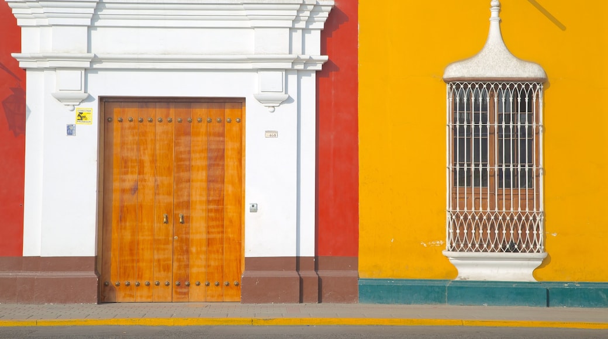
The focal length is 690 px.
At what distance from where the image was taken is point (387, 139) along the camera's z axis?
365 inches

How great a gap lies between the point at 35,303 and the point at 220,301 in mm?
2341

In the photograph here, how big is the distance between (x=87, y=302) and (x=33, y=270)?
2.68ft

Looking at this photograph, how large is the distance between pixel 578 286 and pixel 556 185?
135 centimetres

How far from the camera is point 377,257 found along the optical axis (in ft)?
30.2

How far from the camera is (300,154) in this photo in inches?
362

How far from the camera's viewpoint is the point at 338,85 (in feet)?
30.5

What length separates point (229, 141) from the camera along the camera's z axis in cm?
928

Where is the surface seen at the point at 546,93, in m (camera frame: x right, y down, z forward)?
(3.26, -1.02, 9.30)

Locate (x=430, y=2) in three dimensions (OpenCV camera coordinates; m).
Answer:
(1.71, -2.26, 9.35)

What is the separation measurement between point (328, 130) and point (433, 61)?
5.58 feet

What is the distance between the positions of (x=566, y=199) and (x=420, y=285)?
227 centimetres

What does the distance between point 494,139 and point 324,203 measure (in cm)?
243

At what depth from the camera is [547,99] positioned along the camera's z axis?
9.29 m

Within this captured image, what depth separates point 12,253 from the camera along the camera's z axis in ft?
29.5

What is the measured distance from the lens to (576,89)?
9281 millimetres

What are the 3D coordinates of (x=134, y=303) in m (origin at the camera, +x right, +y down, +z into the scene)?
(-2.24, 1.76, 9.12)

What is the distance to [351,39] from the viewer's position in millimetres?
9320
